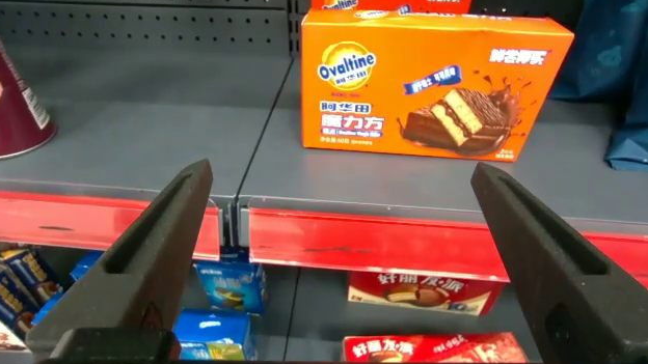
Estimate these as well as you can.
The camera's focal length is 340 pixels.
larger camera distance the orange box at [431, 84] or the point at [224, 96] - the point at [224, 96]
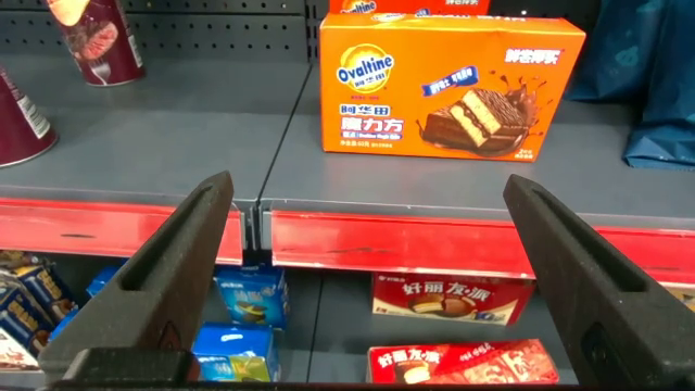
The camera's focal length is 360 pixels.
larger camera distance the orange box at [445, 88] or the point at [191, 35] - the point at [191, 35]
